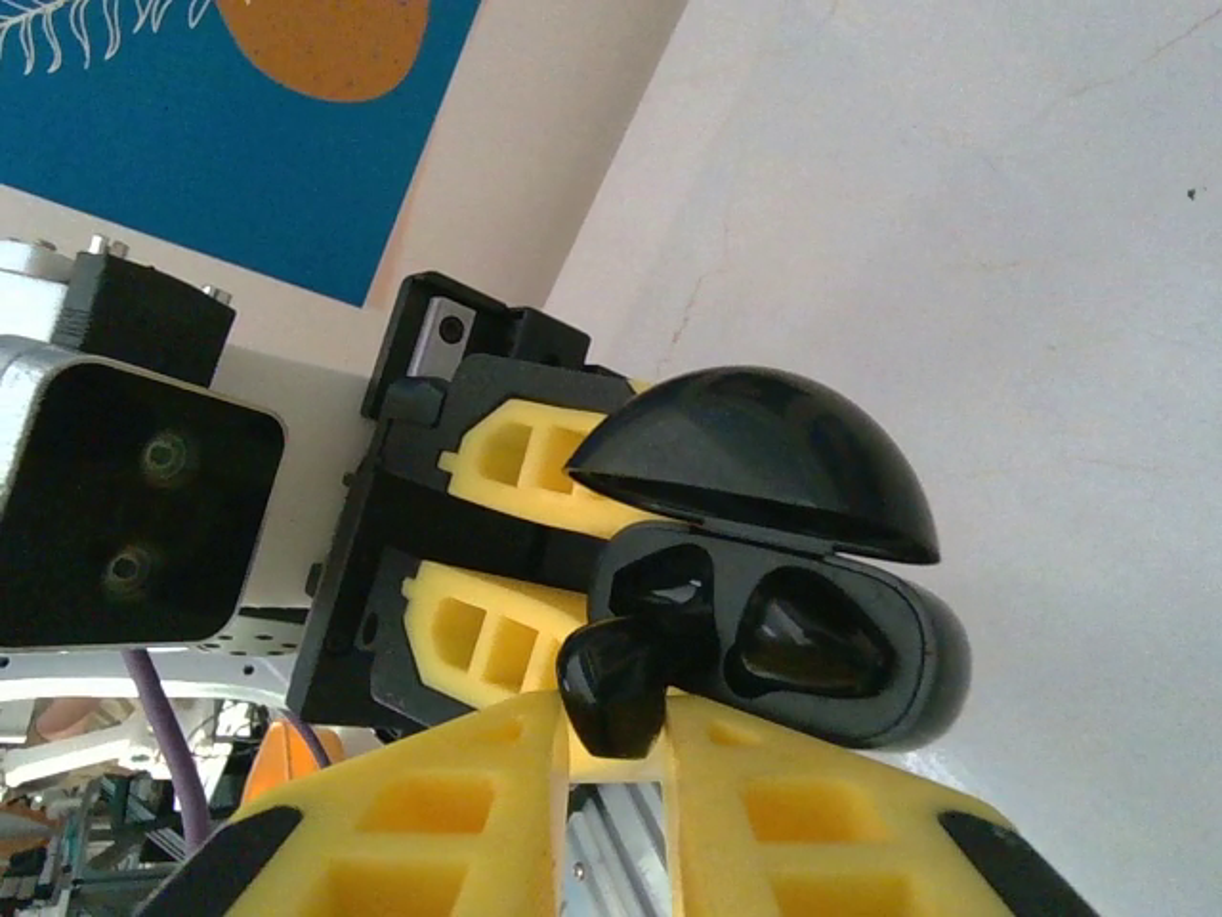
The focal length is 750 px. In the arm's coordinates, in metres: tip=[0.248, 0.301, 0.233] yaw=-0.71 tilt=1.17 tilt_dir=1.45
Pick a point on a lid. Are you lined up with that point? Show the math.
Lid: at (766, 449)
Where the gripper would land if lowered straight down: (617, 727)
Gap right in the image ≈ 0.032 m
Gap up in the image ≈ 0.025 m
Image right, in the arm's axes = (cos(yaw), sin(yaw)) = (cos(-0.71), sin(-0.71)) = (0.758, -0.652)
Image up, in the arm's axes = (-sin(yaw), cos(yaw)) = (0.652, 0.758)
Move = gap right * image right + gap up * image up = 0.032 * (0.758, -0.652) + 0.025 * (0.652, 0.758) = (0.041, -0.002) m
Goal = tip + move = (0.248, 0.301) + (0.041, -0.002) = (0.289, 0.299) m
Distance to move = sqrt(0.041^2 + (-0.002)^2) = 0.041 m
Lined up (within 0.02 m)? 0.041 >= 0.02, so no
